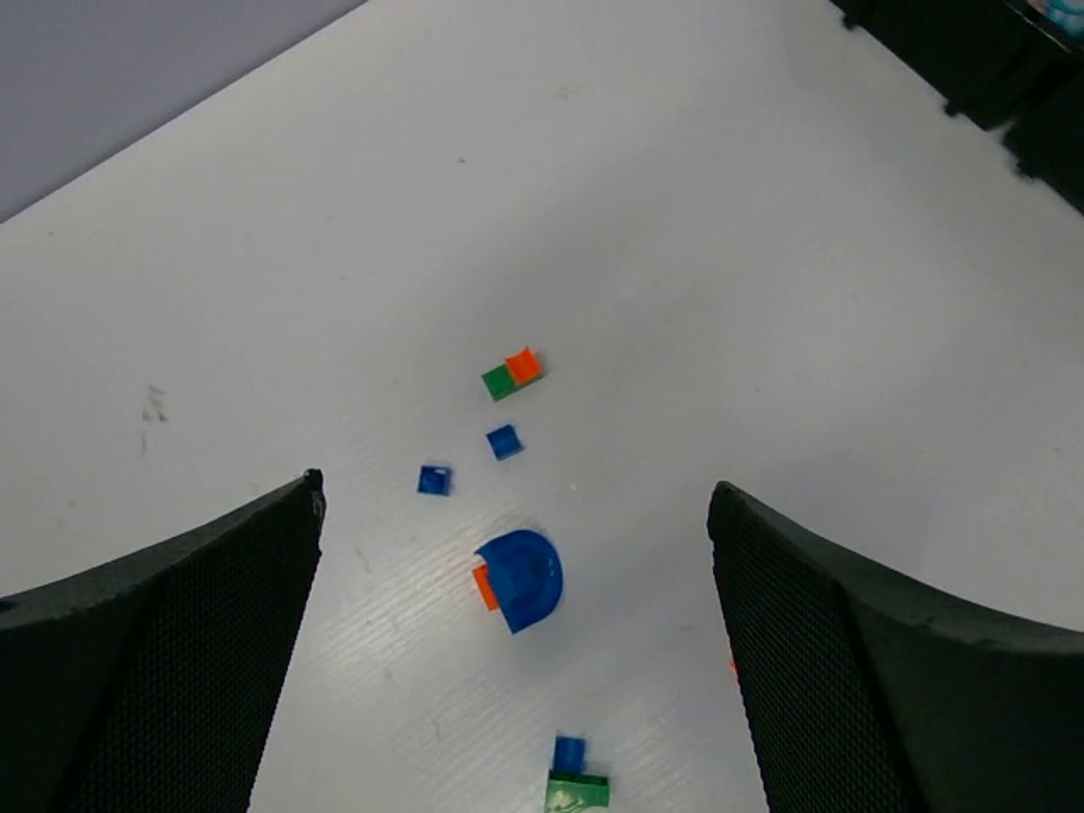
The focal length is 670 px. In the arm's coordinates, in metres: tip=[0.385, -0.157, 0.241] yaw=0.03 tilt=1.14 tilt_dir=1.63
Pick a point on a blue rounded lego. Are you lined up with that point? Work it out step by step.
Blue rounded lego: pixel (522, 578)
Where the gripper would land if lowered straight down: (554, 547)
Error right in the picture ~ -0.017 m
Error up in the picture ~ -0.018 m
Picture right, in the arm's axes = (cos(yaw), sin(yaw)) = (cos(0.03), sin(0.03)) = (1.000, 0.030)
Picture up, in the arm's axes = (-sin(yaw), cos(yaw)) = (-0.030, 1.000)
Move = error right * picture right + error up * picture up = -0.017 * (1.000, 0.030) + (-0.018) * (-0.030, 1.000) = (-0.016, -0.019) m
New position = tip + move = (0.385, -0.157) + (-0.016, -0.019) = (0.369, -0.176) m
Length of the move = sqrt((-0.016)**2 + (-0.019)**2) = 0.025 m
Lined up (within 0.02 m)? 0.025 >= 0.02, so no
